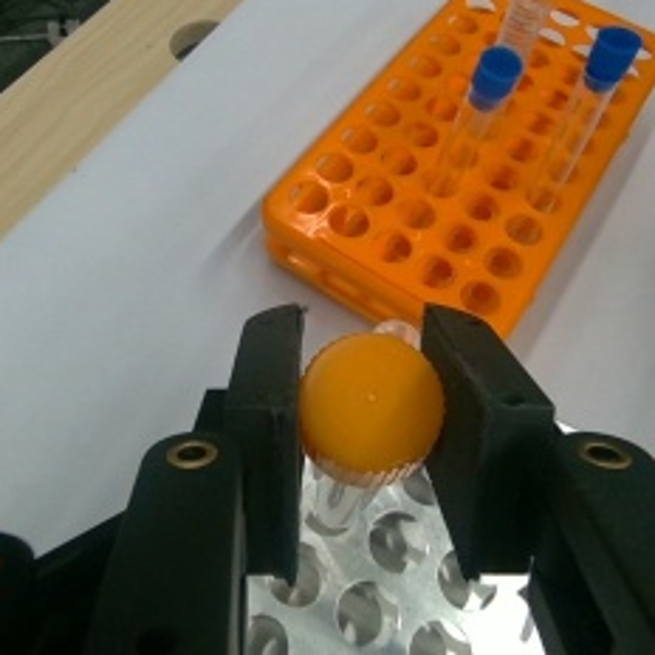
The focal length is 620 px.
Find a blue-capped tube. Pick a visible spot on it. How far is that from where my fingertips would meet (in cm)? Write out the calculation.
Where the fingertips would meet: pixel (357, 357), depth ~ 11.4 cm
Blue-capped tube: pixel (619, 40), depth ~ 22.3 cm
Ahead = object depth - fingertip depth = 22.3 - 11.4 = 10.9 cm
Right of the fingertips ~ 10.6 cm
Down from the fingertips ~ -10.8 cm
Straight-line distance = sqrt(ahead**2 + right**2 + down**2) = sqrt(10.9**2 + 10.6**2 + (-10.8)**2) = 18.6 cm
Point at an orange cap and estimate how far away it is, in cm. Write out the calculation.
Location: (368, 385)
Opposite edges: (371, 334), (371, 484)
Size in pixels = 484 - 334 = 150 px
Actual size ~ 2.2 cm
Depth = focal length * actual size / size in pixels = 620 * 2.2 / 150 = 9.1 cm
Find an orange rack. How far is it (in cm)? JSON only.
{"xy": [399, 249], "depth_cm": 28.1}
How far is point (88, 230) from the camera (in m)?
0.328
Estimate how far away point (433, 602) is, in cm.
18.3
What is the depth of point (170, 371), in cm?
29.3
